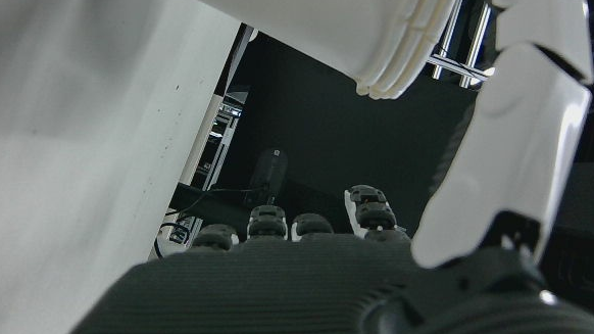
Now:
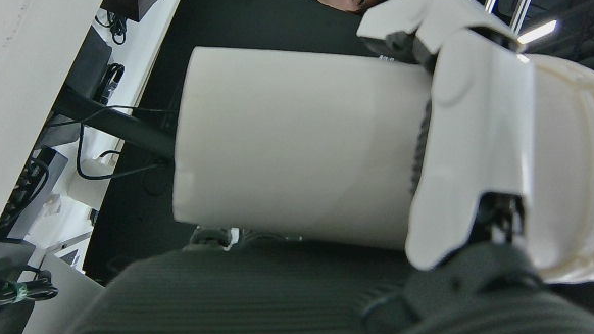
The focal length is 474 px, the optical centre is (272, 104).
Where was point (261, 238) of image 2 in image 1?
moved
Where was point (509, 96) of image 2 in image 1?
moved
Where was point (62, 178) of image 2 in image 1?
hidden
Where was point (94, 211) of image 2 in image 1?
hidden
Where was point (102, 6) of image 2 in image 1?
hidden
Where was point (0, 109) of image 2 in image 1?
[144, 223]
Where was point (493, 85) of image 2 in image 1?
moved
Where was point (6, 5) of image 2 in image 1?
[172, 115]
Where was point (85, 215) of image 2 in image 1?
hidden
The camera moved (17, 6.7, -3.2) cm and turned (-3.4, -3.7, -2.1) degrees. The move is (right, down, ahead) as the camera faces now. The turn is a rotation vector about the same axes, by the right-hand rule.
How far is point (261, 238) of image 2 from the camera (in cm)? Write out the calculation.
In image 1: it moved, so can't triangulate
Estimated depth ≈ 13.1 cm
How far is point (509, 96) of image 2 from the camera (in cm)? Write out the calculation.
In image 1: it moved, so can't triangulate
Estimated depth ≈ 10.0 cm
